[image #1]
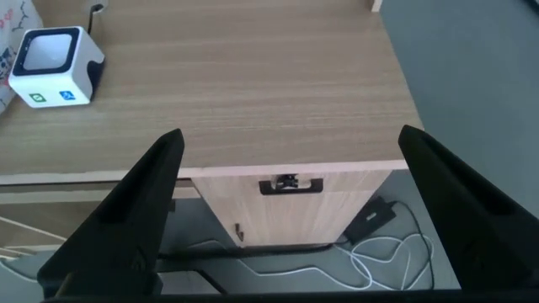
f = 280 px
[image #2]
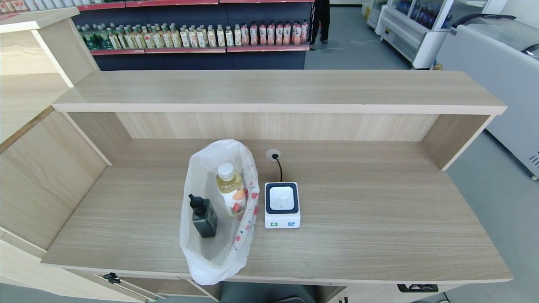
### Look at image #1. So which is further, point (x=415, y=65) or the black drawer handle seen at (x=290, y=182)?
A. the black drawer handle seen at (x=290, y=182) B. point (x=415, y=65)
B. point (x=415, y=65)

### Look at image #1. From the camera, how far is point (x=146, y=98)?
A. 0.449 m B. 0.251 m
A. 0.449 m

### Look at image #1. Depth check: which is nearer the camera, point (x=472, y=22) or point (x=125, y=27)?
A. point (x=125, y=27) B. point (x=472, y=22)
A. point (x=125, y=27)

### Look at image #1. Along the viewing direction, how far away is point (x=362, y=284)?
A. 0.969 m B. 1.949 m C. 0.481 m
A. 0.969 m

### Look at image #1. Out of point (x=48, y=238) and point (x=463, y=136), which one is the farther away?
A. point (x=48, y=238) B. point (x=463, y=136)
B. point (x=463, y=136)

